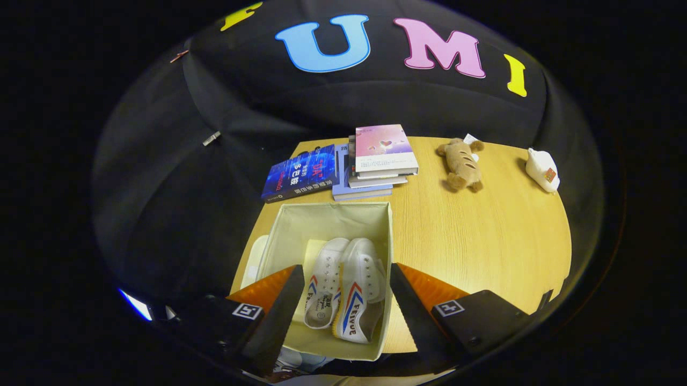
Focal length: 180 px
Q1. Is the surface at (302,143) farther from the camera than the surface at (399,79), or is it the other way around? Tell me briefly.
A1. The surface at (302,143).

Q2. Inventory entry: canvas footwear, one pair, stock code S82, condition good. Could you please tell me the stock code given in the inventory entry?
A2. The stock code is S82.

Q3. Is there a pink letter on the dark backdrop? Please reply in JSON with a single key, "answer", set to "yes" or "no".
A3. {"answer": "yes"}

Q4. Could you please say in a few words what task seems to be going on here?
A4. Packing shoes into a box

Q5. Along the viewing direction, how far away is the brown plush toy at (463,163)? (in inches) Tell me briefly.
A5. Maybe 16.5 inches.

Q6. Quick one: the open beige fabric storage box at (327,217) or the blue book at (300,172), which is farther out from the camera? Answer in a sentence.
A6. The more distant is the blue book.

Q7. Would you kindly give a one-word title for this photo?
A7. Tabletop

